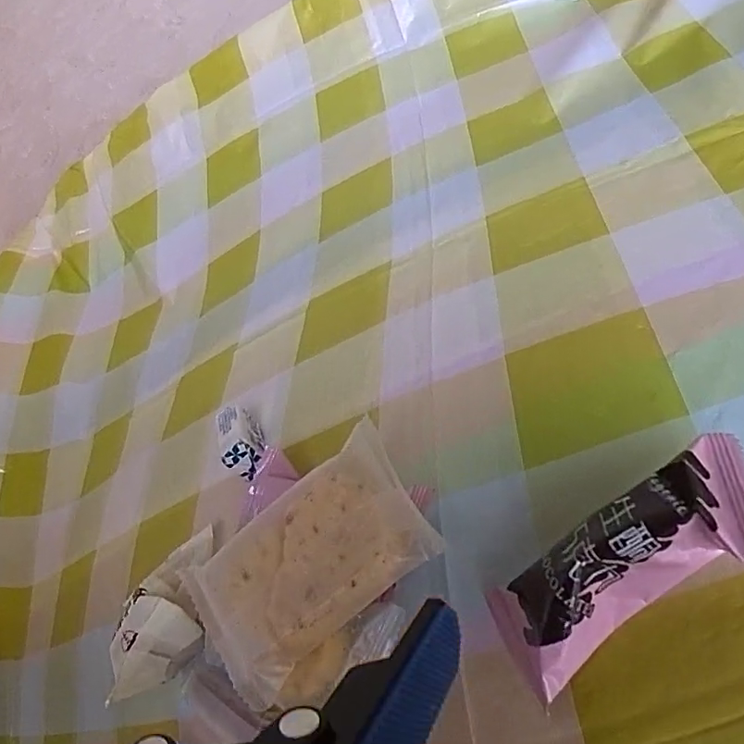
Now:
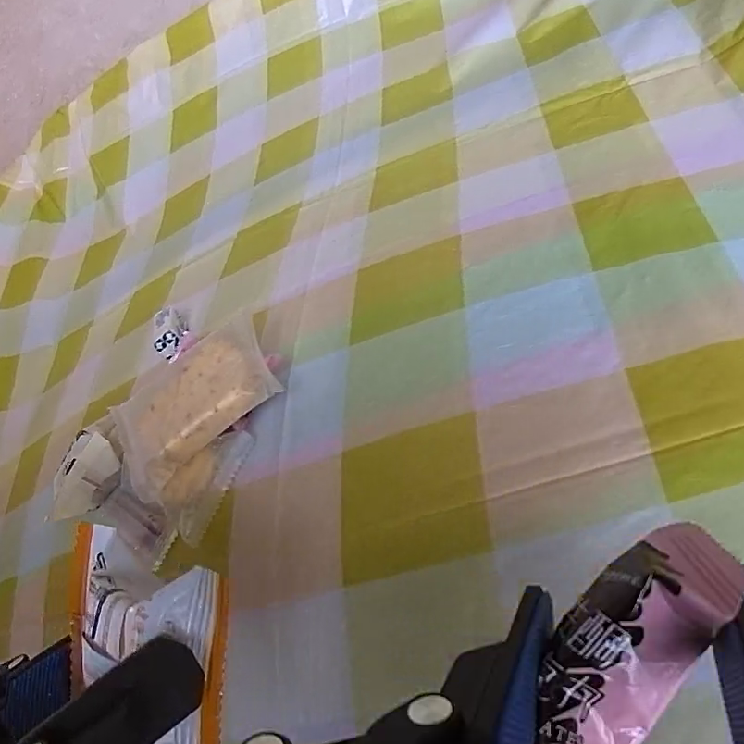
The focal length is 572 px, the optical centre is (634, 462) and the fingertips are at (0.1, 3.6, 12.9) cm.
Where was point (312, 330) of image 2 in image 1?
[457, 443]
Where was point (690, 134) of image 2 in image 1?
out of view
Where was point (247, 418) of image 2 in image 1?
[396, 587]
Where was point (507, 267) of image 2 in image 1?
[727, 354]
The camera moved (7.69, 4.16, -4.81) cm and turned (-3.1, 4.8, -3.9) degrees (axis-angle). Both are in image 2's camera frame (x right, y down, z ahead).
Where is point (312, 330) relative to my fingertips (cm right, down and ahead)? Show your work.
Same point in image 1: (457, 443)
Lens distortion: too large to triangulate
Estimated depth ≈ 24.1 cm
Right of the camera ≈ -15.7 cm
Down from the camera ≈ -6.4 cm
From the fingertips = (right, down, depth) - fingertips = (-15.7, -6.4, 24.1) - (0.1, 3.6, 12.9) = (-15.8, -10.0, 11.2) cm
Would the fingertips close on that exact spot? no
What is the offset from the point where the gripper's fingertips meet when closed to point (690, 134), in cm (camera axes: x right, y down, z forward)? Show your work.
Same point in image 1: out of view, so can't triangulate
Estimated depth ≈ 27.5 cm
Right of the camera ≈ 3.1 cm
Down from the camera ≈ -17.9 cm
From the fingertips = (right, down, depth) - fingertips = (3.1, -17.9, 27.5) - (0.1, 3.6, 12.9) = (3.0, -21.5, 14.6) cm
Would the fingertips close on that exact spot? no
